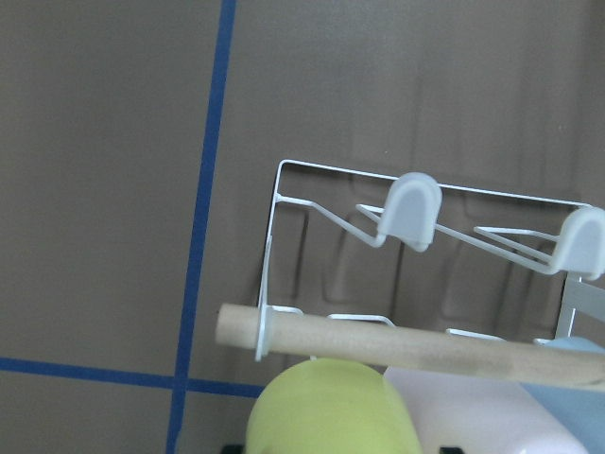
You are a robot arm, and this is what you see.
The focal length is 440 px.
[request] Estimate the real-world distance between the surface at (x=498, y=189) and the surface at (x=364, y=417). Give it in cm.
[reply] Approx. 23.4 cm
[request] I'd like the distance from the camera to the surface at (x=229, y=376). Give it in cm.
[reply] Approx. 32.4 cm
[request] Relative to the surface at (x=364, y=417), how far back does the surface at (x=169, y=181) sit (cm)?
[reply] Approx. 16.5 cm
[request] What's the spatial distance between the surface at (x=229, y=376) and the surface at (x=284, y=113) (cm)?
[reply] Approx. 19.7 cm
[request] Camera distance of the surface at (x=498, y=189) (cm)?
[reply] Approx. 32.1 cm
[request] Give the depth of the surface at (x=284, y=113) relative to the camera. Give it in cm.
[reply] Approx. 30.9 cm
